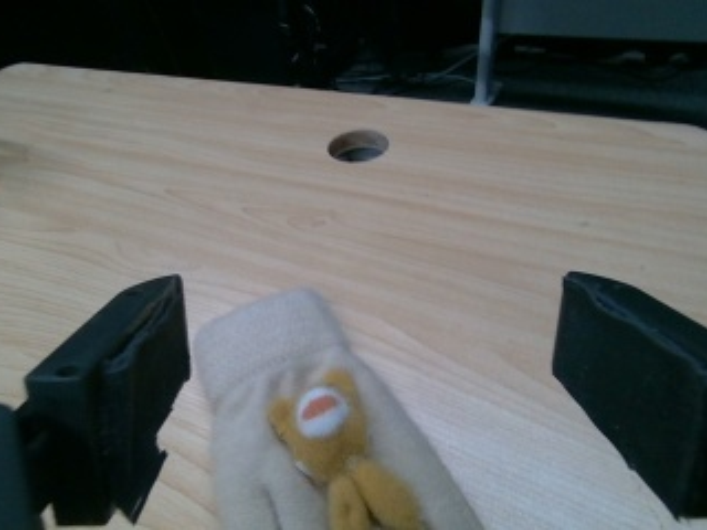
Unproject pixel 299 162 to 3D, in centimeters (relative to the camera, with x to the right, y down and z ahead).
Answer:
(-4.4, -8.3, 38.5)

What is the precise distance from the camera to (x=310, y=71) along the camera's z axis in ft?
5.643

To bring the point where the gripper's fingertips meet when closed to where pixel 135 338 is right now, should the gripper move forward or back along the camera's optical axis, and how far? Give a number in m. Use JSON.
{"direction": "back", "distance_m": 0.041}

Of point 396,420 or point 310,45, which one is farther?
point 310,45

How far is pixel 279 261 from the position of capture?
308 mm

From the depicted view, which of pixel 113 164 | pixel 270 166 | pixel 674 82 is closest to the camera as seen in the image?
pixel 270 166

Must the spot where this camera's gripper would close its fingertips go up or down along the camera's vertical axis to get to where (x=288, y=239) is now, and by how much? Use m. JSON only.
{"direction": "up", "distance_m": 0.024}

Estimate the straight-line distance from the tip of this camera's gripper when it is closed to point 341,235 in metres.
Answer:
0.210

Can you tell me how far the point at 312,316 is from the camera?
0.265 metres

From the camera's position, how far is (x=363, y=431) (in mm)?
199

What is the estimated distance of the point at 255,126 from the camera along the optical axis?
43.2 centimetres

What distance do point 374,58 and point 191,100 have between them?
59.65 inches

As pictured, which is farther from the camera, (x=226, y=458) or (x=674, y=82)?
(x=674, y=82)

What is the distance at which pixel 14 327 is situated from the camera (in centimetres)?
28.6

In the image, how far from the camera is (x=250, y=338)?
0.835ft

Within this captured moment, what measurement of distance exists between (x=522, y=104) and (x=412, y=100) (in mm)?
1260

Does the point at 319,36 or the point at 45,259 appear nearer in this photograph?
the point at 45,259

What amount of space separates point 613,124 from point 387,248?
216 millimetres

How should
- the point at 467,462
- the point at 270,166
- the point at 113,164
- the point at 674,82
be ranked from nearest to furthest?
1. the point at 467,462
2. the point at 270,166
3. the point at 113,164
4. the point at 674,82

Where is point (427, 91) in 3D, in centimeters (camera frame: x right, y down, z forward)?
(25.4, -59.9, 166.8)

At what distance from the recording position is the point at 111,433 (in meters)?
0.064

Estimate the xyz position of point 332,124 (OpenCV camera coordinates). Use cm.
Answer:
(-1.9, -12.4, 42.3)

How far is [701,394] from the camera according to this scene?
64 millimetres

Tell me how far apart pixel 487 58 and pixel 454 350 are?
143.5 centimetres

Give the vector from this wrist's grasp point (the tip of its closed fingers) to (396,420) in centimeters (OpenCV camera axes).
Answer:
(1.6, 6.5, 10.9)

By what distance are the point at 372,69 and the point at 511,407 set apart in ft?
5.848

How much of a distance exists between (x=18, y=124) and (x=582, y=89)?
5.235 ft
